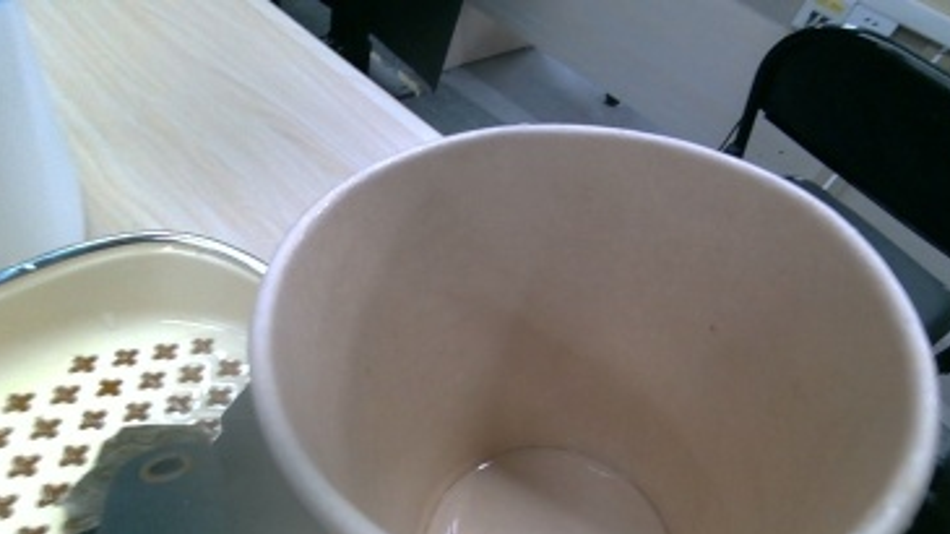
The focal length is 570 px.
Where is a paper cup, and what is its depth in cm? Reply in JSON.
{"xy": [594, 379], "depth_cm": 14.8}
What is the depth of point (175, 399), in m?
0.17
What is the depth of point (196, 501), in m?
0.06
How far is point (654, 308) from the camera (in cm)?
11.9
